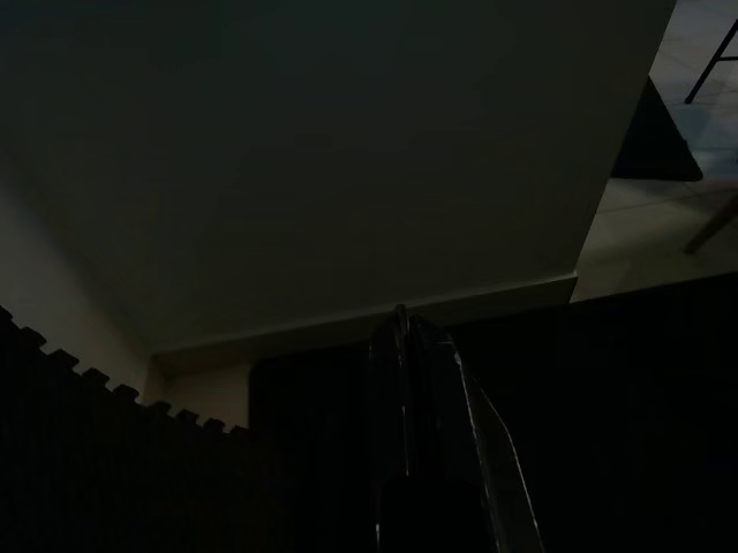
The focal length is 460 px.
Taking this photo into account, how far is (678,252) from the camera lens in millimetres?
1126

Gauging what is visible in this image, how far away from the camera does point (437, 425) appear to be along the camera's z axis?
0.070 metres

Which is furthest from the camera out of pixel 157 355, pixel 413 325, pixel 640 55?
pixel 157 355

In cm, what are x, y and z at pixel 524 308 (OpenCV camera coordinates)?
(33.6, 5.9, 101.1)

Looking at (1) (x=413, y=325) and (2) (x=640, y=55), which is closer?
(1) (x=413, y=325)

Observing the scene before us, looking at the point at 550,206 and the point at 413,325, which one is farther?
the point at 550,206

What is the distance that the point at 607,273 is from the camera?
1.085 meters

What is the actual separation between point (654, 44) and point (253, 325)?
80.8cm

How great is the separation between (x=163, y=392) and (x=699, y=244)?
4.073ft

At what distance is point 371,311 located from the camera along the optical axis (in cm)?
93.1

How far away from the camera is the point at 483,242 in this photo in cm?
86.0

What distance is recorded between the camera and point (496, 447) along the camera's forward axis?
0.071 m

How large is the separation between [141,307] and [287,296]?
257mm

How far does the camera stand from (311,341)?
0.954m

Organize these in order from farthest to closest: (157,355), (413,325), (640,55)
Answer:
1. (157,355)
2. (640,55)
3. (413,325)

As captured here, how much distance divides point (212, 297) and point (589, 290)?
813 mm

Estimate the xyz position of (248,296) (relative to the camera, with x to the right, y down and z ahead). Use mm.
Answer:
(-222, 29, 843)

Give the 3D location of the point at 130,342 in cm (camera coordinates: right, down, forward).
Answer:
(-42.8, 11.0, 82.2)

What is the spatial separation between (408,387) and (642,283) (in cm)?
115.8

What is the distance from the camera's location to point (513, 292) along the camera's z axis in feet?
3.165

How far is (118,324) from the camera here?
2.623 feet

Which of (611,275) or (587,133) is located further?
(611,275)

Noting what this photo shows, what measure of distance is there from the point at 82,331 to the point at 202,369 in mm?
267
